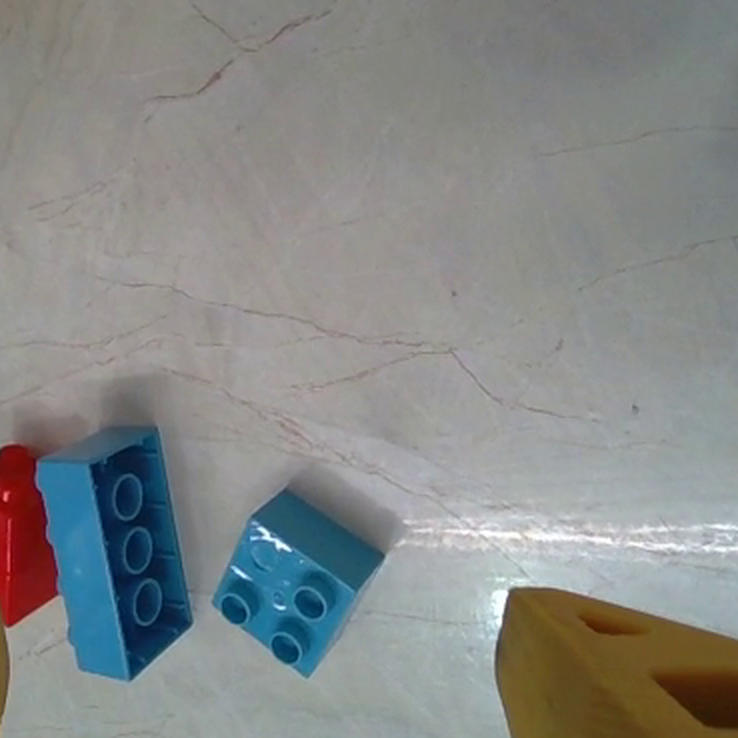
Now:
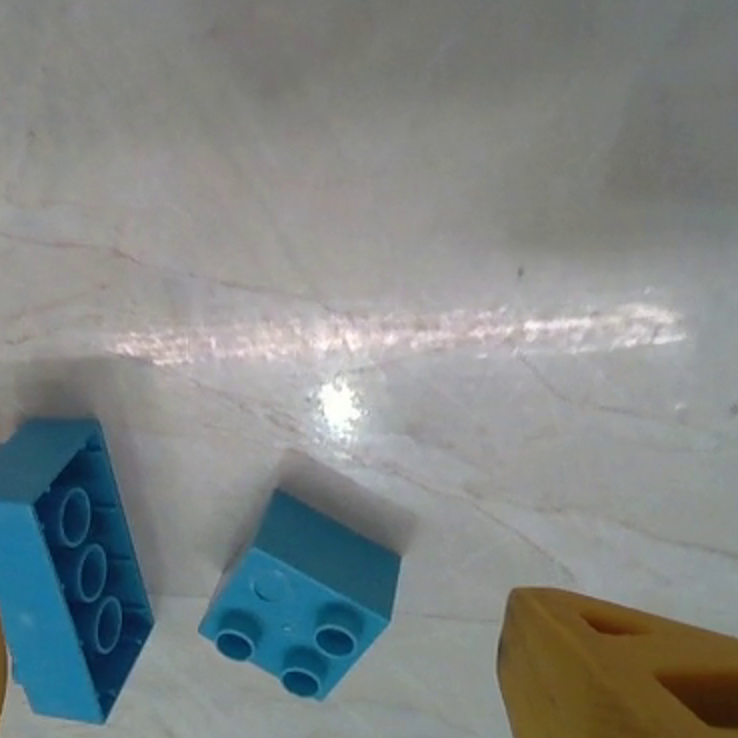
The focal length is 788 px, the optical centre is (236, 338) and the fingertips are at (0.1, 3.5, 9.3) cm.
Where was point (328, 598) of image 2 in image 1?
[307, 567]
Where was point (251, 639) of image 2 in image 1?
[247, 604]
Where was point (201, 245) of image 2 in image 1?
[230, 281]
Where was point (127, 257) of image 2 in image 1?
[181, 292]
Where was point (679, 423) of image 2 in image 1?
[592, 422]
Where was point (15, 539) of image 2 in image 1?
[76, 499]
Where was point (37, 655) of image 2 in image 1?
[83, 605]
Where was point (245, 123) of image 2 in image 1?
[258, 190]
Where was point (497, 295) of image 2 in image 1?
[439, 313]
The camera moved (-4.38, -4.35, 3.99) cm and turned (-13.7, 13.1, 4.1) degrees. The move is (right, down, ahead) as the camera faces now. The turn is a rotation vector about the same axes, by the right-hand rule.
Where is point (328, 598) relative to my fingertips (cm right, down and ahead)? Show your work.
In image 1: (307, 567)
Lens distortion: small
With the camera's turn undone = (307, 567) rotated by (13.7, -13.1, -4.1) degrees = (135, 373)
Shift in y = 373 - 598 = -225 px
Pixels from centre = 373 - 338 = 35 px
Depth = (focal length × move down - pixels from centre × move ahead) / shift = (788 × (-4.35) - 35 × 3.99) / (-225) = (-3427.8 - 139.65) / (-225) = -3567.45 / (-225) = 15.9 cm
Right of the camera = (x - centre x) × depth / focal length = (328 - 236) × 15.9 / 788 = 1.9 cm
Down from the camera = (y - centre y) × depth / focal length = (598 - 338) × 15.9 / 788 = 5.2 cm
From the fingertips = (right, down, depth) - fingertips = (1.9, 5.2, 15.9) - (0.1, 3.5, 9.3) = (1.8, 1.7, 6.6) cm
Between the fingers? no
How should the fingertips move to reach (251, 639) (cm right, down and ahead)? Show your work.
In image 1: (247, 604)
Lens distortion: small
With the camera's turn undone = (247, 604) rotated by (13.7, -13.1, -4.1) degrees = (80, 414)
Shift in y = 414 - 639 = -225 px
Pixels from centre = 414 - 338 = 76 px
Depth = (focal length × move down - pixels from centre × move ahead) / shift = (788 × (-4.35) - 76 × 3.99) / (-225) = (-3427.8 - 303.24) / (-225) = -3731.04 / (-225) = 16.6 cm
Right of the camera = (x - centre x) × depth / focal length = (251 - 236) × 16.6 / 788 = 0.3 cm
Down from the camera = (y - centre y) × depth / focal length = (639 - 338) × 16.6 / 788 = 6.3 cm
From the fingertips = (right, down, depth) - fingertips = (0.3, 6.3, 16.6) - (0.1, 3.5, 9.3) = (0.2, 2.8, 7.3) cm
Between the fingers? no
